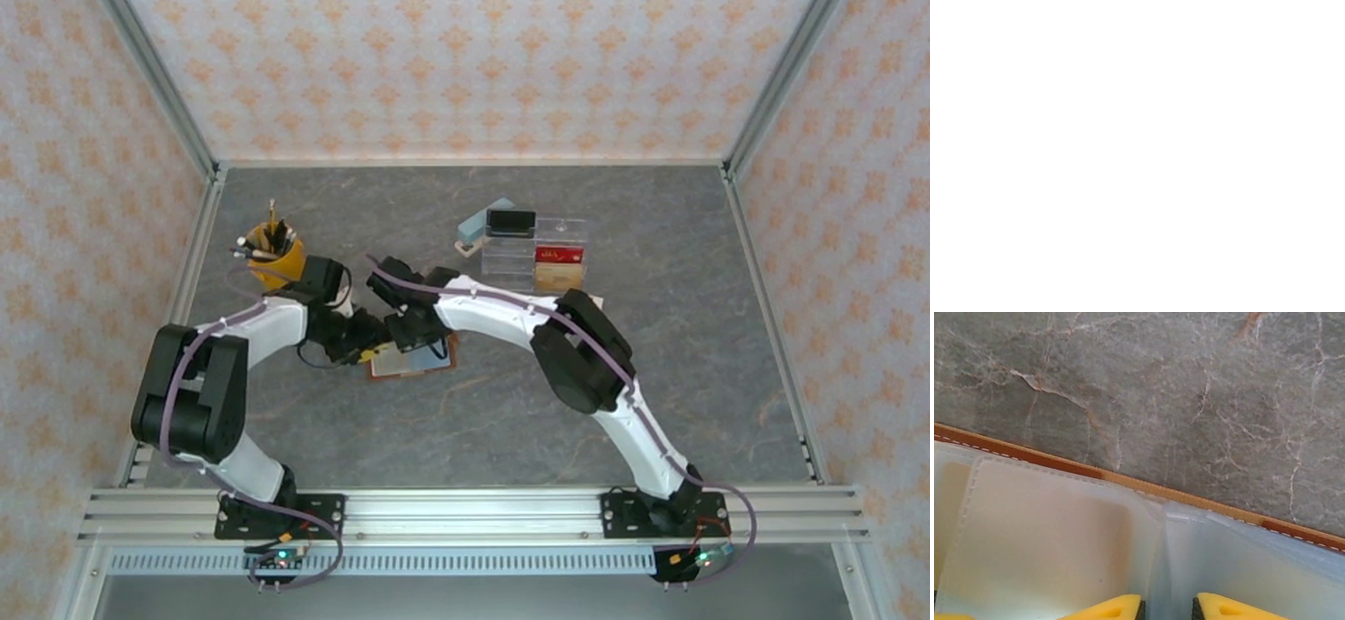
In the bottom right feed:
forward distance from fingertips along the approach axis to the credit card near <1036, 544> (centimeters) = 0.9
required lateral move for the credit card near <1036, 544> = left
